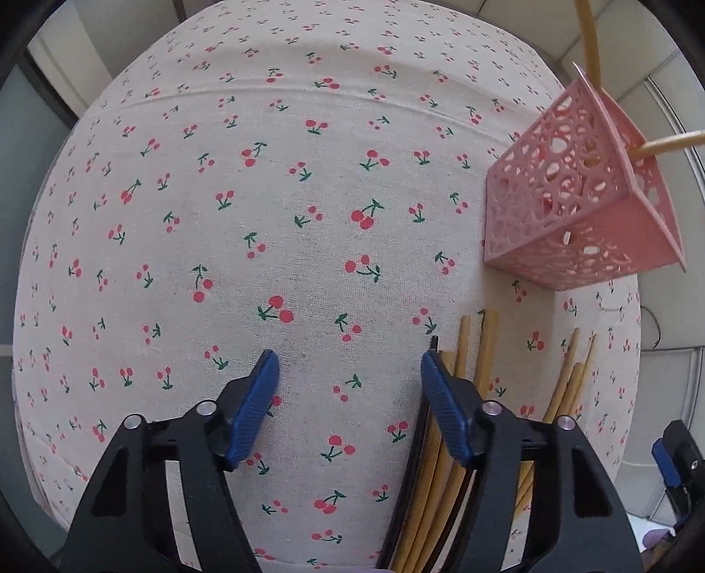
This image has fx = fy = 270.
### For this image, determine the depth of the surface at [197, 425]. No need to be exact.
0.07 m

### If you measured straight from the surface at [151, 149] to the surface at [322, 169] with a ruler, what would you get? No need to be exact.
0.12 m

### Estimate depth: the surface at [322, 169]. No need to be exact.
0.14 m

